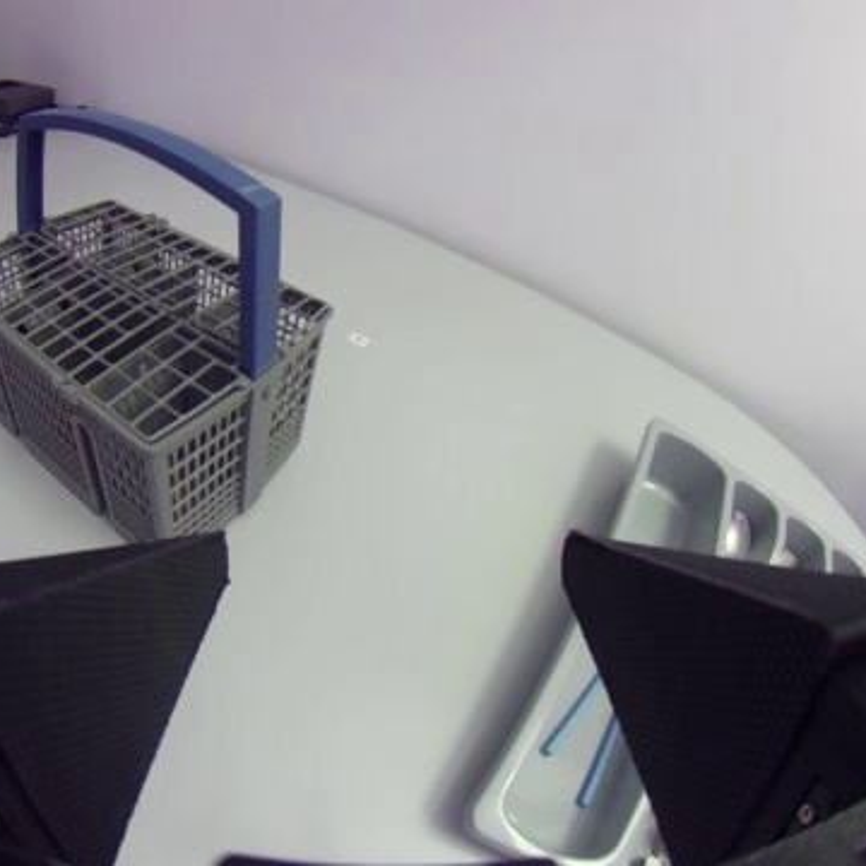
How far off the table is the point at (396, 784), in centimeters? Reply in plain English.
It's 0.0 cm up.
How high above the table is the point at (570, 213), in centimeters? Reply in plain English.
It's 11.0 cm up.
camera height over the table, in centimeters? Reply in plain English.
It's 29.6 cm up.
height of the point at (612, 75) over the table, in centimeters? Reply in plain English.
Its height is 29.3 cm.
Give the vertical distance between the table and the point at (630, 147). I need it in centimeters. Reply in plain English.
Its height is 22.0 cm.
